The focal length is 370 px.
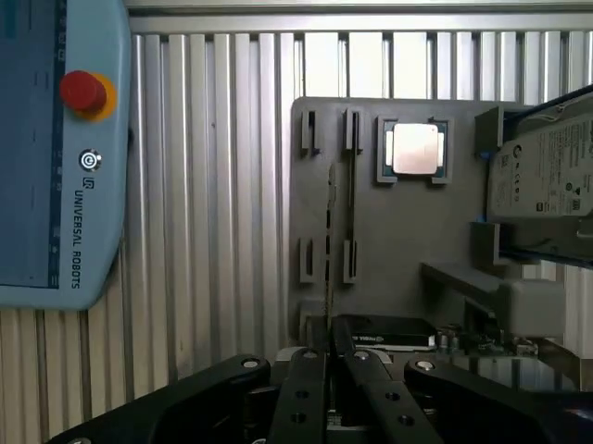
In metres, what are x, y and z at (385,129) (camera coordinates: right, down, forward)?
(0.076, -0.082, 0.308)

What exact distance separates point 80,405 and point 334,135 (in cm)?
33.6

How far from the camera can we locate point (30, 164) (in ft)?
0.953

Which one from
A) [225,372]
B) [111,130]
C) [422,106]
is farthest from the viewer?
[422,106]

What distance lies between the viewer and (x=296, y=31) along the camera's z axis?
0.324 m

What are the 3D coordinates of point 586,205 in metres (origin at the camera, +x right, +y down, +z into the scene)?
(0.171, -0.012, 0.211)

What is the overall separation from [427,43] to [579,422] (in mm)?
332

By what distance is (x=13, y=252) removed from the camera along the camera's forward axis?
0.293 metres

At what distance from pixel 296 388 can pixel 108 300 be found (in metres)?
0.295

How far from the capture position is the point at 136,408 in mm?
81

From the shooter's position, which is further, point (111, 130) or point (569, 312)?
point (569, 312)

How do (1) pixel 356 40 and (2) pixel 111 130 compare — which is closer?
(2) pixel 111 130

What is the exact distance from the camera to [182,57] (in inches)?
12.70

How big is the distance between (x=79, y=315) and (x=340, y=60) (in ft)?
1.088

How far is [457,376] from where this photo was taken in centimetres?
9.5

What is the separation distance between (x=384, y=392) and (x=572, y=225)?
0.207 meters

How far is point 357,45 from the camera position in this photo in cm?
32.4

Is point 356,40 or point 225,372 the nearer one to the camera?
point 225,372

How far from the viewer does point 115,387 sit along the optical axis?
1.079 ft

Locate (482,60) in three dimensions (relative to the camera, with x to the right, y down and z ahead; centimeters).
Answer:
(16.8, -15.0, 32.5)

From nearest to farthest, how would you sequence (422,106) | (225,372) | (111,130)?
(225,372), (111,130), (422,106)

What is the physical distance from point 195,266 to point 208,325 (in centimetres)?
5.4

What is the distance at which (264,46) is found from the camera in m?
0.323
